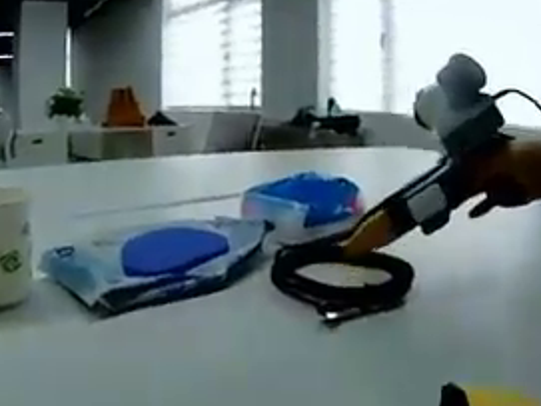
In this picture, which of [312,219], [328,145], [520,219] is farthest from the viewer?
[328,145]

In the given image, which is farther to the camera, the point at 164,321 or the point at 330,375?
the point at 164,321

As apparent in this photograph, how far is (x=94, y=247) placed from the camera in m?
0.359

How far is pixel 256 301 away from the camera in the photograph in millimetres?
330

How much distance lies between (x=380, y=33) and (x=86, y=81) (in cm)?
495.7

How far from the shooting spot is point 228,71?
427.8 cm

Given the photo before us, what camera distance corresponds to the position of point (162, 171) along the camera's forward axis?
3.246 feet

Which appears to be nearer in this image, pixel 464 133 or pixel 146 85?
pixel 464 133

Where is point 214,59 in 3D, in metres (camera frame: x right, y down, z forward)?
(-0.582, -1.563, 4.405)

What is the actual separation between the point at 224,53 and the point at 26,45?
3102mm

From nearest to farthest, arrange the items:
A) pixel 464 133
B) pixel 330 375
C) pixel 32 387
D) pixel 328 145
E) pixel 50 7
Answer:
pixel 32 387, pixel 330 375, pixel 464 133, pixel 328 145, pixel 50 7

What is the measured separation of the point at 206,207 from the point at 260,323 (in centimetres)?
36.4

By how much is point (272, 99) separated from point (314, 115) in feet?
2.410

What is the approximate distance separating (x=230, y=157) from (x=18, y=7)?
5.572 meters

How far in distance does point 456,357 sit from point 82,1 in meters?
6.850

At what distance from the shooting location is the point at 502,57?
214.6 centimetres

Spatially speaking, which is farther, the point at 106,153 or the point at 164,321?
the point at 106,153

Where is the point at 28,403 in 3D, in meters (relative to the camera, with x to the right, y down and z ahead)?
(-0.122, 0.106, 0.177)

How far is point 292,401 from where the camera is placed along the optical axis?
0.209m

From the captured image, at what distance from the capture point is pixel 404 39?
8.805 ft

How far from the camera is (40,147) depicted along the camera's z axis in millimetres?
3176

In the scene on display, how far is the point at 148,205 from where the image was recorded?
0.628 m

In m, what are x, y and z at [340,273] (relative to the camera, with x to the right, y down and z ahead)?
(0.066, 0.065, 0.393)
